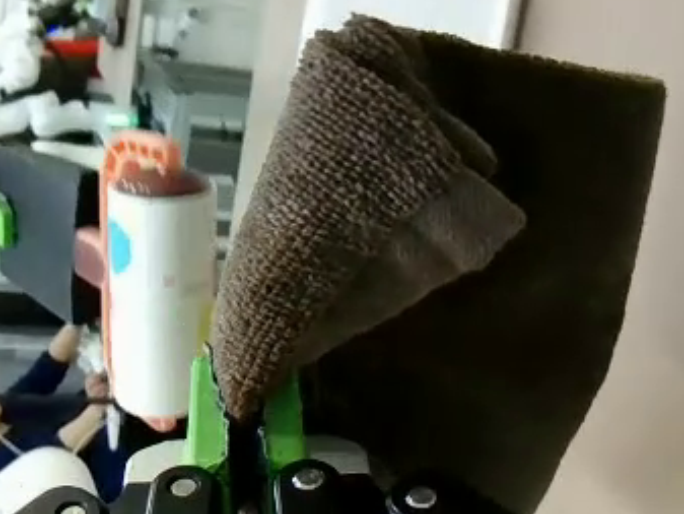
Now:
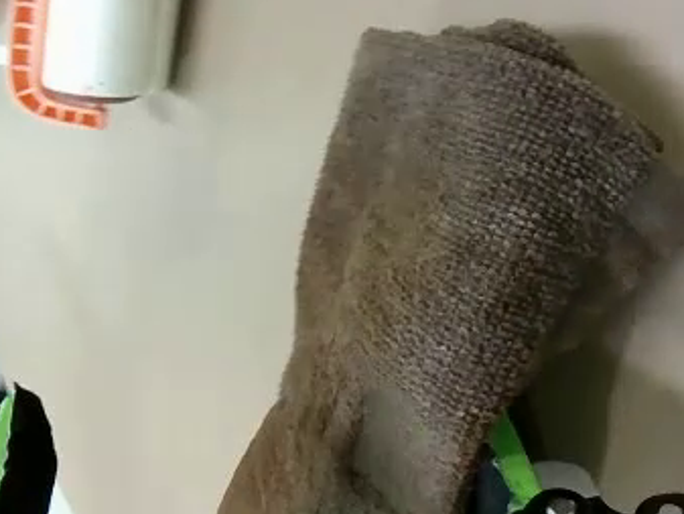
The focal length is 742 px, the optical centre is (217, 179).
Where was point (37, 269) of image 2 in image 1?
hidden
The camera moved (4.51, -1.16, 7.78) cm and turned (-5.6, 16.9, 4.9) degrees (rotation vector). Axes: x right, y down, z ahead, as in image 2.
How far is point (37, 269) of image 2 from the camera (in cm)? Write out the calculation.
Same point in image 1: hidden, so can't triangulate
Estimated depth ≈ 52.1 cm
